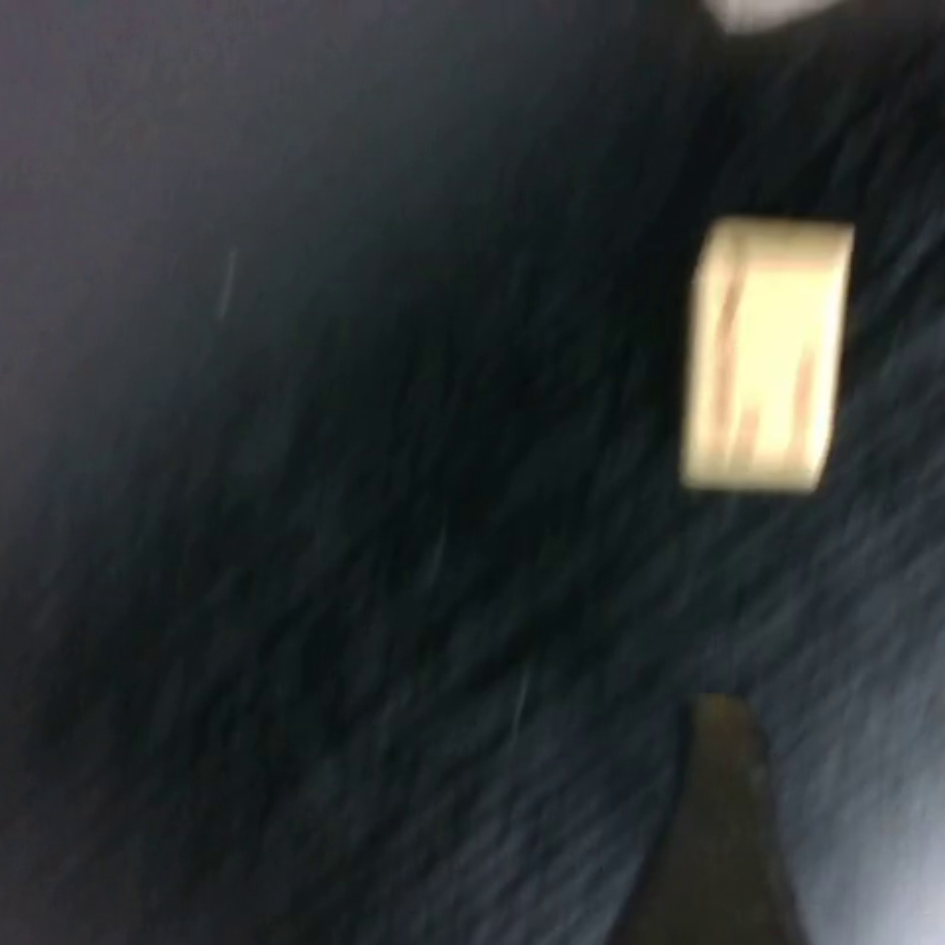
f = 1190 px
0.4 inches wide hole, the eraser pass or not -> No
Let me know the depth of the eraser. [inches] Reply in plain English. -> The camera is 7 inches from the eraser.
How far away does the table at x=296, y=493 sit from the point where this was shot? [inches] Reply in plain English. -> Depth: 8 inches.
